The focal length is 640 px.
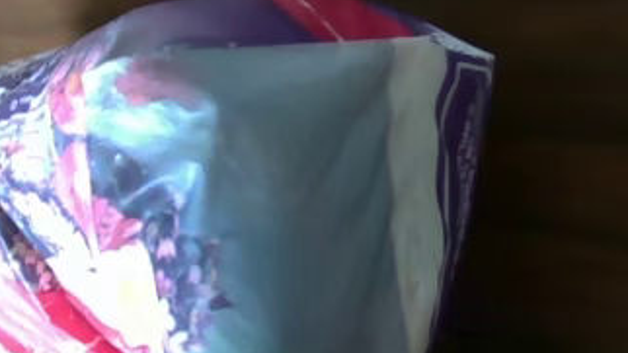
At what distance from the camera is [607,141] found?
0.09m

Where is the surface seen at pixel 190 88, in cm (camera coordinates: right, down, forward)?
(-1.1, -0.8, 5.6)

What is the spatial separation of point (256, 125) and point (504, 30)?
0.05 metres

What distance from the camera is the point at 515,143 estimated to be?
0.306ft

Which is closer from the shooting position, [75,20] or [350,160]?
[350,160]

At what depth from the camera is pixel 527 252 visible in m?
0.09

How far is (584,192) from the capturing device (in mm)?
88

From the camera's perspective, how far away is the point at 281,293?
56 millimetres

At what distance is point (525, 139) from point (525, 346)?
3.1cm

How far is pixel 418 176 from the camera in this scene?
6.6cm

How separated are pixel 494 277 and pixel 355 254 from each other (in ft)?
0.15

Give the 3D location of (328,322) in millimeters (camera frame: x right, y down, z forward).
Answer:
(1, 14, 59)

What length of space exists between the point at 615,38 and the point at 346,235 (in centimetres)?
4.7

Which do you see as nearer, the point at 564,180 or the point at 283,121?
the point at 283,121

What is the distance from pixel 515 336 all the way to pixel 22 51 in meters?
0.15

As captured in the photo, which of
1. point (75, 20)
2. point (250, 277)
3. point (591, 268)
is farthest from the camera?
point (75, 20)

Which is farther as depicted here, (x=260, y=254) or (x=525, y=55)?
(x=525, y=55)

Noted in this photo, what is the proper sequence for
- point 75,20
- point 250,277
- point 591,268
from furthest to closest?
1. point 75,20
2. point 591,268
3. point 250,277

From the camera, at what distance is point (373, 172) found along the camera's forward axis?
0.06m

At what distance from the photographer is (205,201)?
54 millimetres

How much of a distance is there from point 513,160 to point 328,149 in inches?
1.75

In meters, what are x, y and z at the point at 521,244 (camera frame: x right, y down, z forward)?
(0.030, 0.010, 0.095)

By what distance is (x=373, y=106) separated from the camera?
0.06 metres
